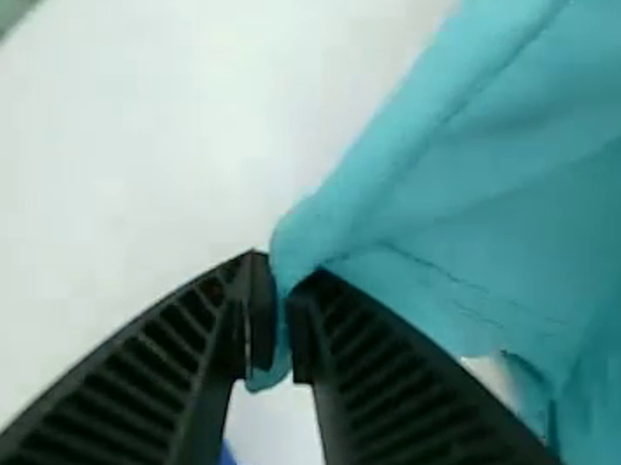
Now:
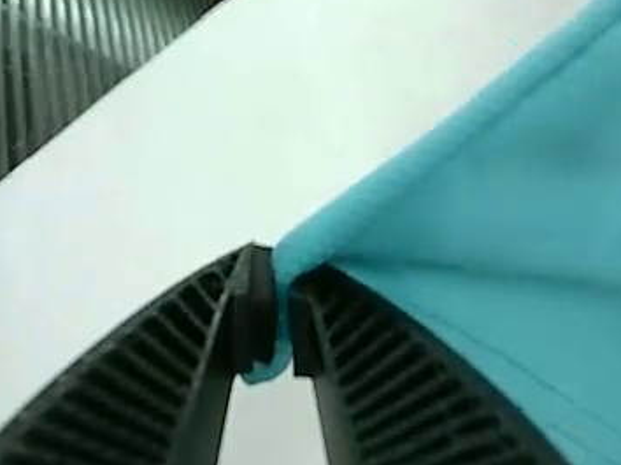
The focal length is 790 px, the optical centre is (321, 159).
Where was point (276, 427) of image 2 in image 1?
hidden
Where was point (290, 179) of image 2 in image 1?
[164, 120]
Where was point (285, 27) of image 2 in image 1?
out of view
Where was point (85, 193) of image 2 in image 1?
out of view
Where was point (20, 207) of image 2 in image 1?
out of view
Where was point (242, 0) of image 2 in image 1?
out of view
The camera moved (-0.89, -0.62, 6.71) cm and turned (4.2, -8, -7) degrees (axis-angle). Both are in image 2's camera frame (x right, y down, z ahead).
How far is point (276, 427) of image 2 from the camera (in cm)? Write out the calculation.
Same point in image 1: hidden, so can't triangulate
Depth by eye ≈ 34.4 cm
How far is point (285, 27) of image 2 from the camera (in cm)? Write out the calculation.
Same point in image 1: out of view, so can't triangulate
Depth by eye ≈ 42.0 cm
